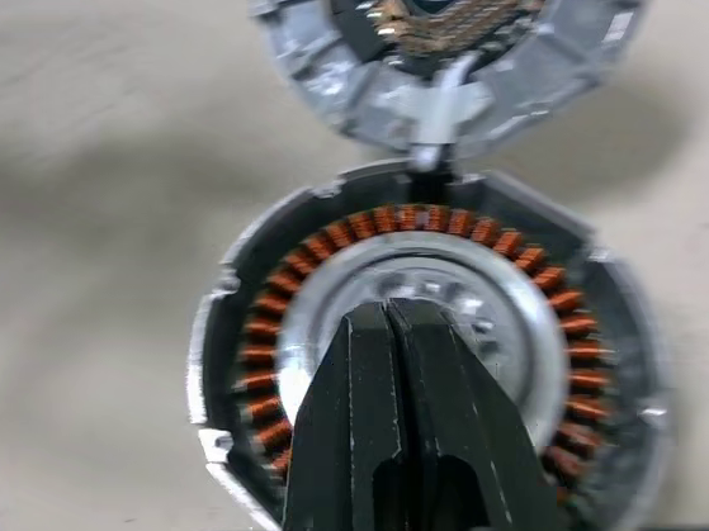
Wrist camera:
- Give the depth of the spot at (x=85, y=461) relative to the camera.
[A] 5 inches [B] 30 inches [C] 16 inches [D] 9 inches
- [A]
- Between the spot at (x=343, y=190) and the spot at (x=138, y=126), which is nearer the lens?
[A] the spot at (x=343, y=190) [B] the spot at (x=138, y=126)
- [A]
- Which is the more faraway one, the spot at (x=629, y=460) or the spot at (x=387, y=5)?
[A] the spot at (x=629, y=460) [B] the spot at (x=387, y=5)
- [B]
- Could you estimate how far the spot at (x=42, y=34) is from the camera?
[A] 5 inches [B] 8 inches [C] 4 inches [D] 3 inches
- [B]
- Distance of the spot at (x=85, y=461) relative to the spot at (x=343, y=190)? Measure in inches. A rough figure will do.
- 4 inches
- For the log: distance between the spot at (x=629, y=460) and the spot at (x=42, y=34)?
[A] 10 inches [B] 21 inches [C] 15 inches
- [A]
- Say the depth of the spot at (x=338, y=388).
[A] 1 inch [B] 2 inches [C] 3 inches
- [C]
